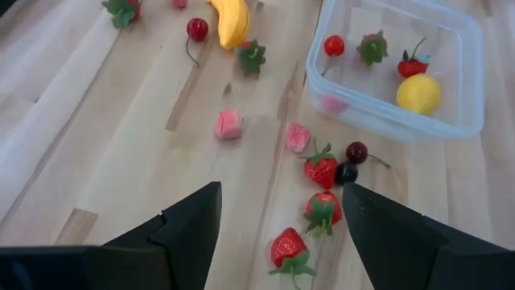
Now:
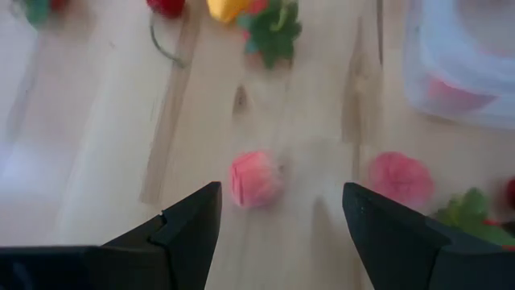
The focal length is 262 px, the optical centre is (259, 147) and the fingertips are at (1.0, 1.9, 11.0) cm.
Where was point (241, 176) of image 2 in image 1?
[223, 118]
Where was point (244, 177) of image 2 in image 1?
[224, 119]
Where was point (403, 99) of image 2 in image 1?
[310, 104]
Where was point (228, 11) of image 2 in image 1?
[230, 44]
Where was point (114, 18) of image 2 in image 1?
[164, 34]
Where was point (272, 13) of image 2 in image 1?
[251, 49]
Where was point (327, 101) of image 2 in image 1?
[272, 98]
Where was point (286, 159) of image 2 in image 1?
[246, 121]
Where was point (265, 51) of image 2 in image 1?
[244, 68]
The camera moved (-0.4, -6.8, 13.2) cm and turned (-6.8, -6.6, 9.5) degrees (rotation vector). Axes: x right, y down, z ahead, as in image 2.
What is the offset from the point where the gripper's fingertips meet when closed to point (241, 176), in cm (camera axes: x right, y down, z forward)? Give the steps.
Match in image 1: (223, 118)
Lens distortion: small
Without the rotation = (223, 118) rotated by (6.8, 6.6, -9.5) degrees = (246, 90)
Disparity in y = 90 − 176 = -86 px
Pixels from centre = 90 − 147 = -57 px
Depth = (focal length × move down − pixels from centre × move ahead) ÷ disparity = (262 × (-6.8) − (-57) × 13.2) ÷ (-86) = (-1781.6 − (-752.4)) ÷ (-86) = -1029.2 ÷ (-86) = 12.0 cm
Right of the camera = (x − centre x) × depth ÷ focal length = (241 − 259) × 12.0 ÷ 262 = -0.8 cm
Down from the camera = (y − centre y) × depth ÷ focal length = (176 − 147) × 12.0 ÷ 262 = 1.3 cm
From the fingertips = (right, down, depth) − fingertips = (-0.8, 1.3, 12.0) − (1.0, 1.9, 11.0) = (-1.8, -0.6, 1.0) cm
Would the fingertips close on that exact spot? maybe
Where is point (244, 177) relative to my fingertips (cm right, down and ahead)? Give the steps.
Match in image 1: (224, 119)
Lens distortion: small
Without the rotation = (224, 119) rotated by (6.8, 6.6, -9.5) degrees = (247, 91)
Disparity in y = 91 − 177 = -86 px
Pixels from centre = 91 − 147 = -56 px
Depth = (focal length × move down − pixels from centre × move ahead) ÷ disparity = (262 × (-6.8) − (-56) × 13.2) ÷ (-86) = (-1781.6 − (-739.2)) ÷ (-86) = -1042.4 ÷ (-86) = 12.1 cm
Right of the camera = (x − centre x) × depth ÷ focal length = (244 − 259) × 12.1 ÷ 262 = -0.7 cm
Down from the camera = (y − centre y) × depth ÷ focal length = (177 − 147) × 12.1 ÷ 262 = 1.4 cm
From the fingertips = (right, down, depth) − fingertips = (-0.7, 1.4, 12.1) − (1.0, 1.9, 11.0) = (-1.7, -0.5, 1.1) cm
Would the fingertips close on that exact spot? maybe
